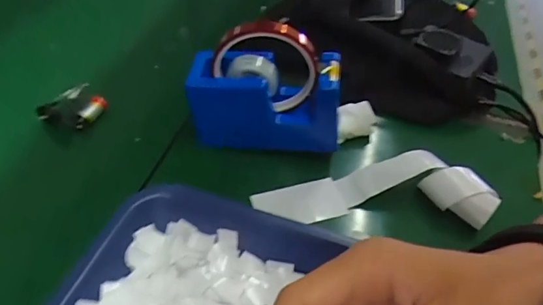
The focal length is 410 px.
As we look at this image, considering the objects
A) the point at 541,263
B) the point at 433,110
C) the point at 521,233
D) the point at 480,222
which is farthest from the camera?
the point at 433,110

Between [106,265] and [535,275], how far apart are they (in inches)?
9.95

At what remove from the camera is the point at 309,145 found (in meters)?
0.39

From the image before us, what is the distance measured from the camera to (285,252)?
0.30 meters

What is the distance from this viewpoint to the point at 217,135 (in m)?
0.37

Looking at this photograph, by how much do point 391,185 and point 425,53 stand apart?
0.16 meters

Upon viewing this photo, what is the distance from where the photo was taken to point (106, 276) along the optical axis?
279mm

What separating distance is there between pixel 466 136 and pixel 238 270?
306 millimetres

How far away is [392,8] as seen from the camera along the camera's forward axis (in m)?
0.52

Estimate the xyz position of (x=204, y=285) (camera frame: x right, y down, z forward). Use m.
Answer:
(-0.047, 0.093, 0.290)

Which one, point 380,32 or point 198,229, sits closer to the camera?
point 198,229

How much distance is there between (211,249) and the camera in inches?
12.17

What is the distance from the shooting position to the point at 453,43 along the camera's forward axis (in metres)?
0.44

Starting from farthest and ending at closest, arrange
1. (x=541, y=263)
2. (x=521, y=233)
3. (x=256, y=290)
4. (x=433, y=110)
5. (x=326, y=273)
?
(x=433, y=110) → (x=256, y=290) → (x=521, y=233) → (x=541, y=263) → (x=326, y=273)

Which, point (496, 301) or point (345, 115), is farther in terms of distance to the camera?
point (345, 115)

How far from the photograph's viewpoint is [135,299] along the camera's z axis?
27.6 centimetres

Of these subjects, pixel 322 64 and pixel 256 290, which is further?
pixel 322 64

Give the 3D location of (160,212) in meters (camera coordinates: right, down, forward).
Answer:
(-0.085, 0.046, 0.317)

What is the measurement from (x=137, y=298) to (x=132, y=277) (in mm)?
21

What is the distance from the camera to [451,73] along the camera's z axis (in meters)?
0.43

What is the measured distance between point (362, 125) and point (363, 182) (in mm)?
83

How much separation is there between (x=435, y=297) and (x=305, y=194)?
197mm

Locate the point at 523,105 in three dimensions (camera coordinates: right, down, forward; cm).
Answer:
(28.2, -5.2, 46.5)
